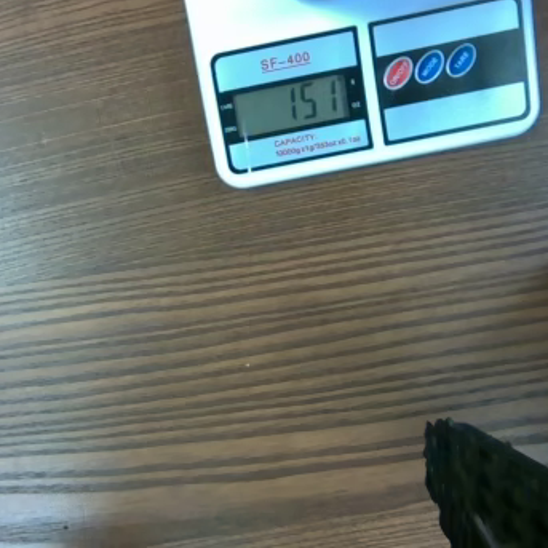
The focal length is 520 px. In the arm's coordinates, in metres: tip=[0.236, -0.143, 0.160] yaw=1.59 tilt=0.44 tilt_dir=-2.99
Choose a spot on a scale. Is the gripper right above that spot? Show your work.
Scale: pixel (366, 67)
Going straight down, the gripper lands at: (218, 321)
Error right in the image ≈ 0.067 m
Error up in the image ≈ 0.121 m
Image right, in the arm's axes = (cos(yaw), sin(yaw)) = (cos(1.59), sin(1.59)) = (-0.019, 1.000)
Image up, in the arm's axes = (-sin(yaw), cos(yaw)) = (-1.000, -0.019)
Move = error right × image right + error up × image up = 0.067 × (-0.019, 1.000) + 0.121 × (-1.000, -0.019) = (-0.122, 0.065) m
Target = tip + move = (0.236, -0.143) + (-0.122, 0.065) = (0.114, -0.078) m
Length of the move = √((-0.122)² + 0.065²) = 0.138 m
Lined up (within 0.02 m)? 0.138 ≥ 0.02, so no
